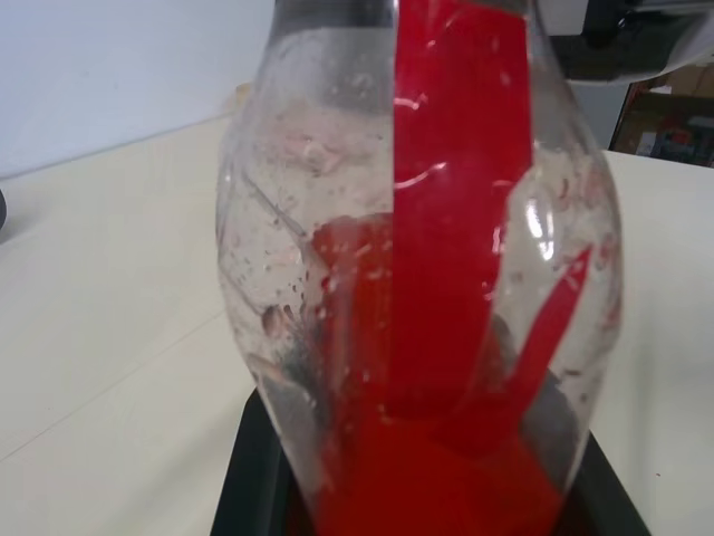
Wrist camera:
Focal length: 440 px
How far off is the surface at (x=364, y=309) from the surface at (x=597, y=519)? No need to be exact.

around 5 cm

Tell me how far into the scene the surface at (x=364, y=309) sits, measured from the camera. No need to be exact.

around 9 cm

Tell me which of the surface at (x=161, y=390) and the surface at (x=597, y=519) is more distant from the lens.

the surface at (x=161, y=390)

how far away is the surface at (x=166, y=500) from the camera in this shot
No need to be exact.

around 20 cm

For this image, is the surface at (x=610, y=498) less than 9 cm away from the camera?

yes

Please tell me the depth of the surface at (x=647, y=441) as seen from the camera. No need to be exact.

around 24 cm

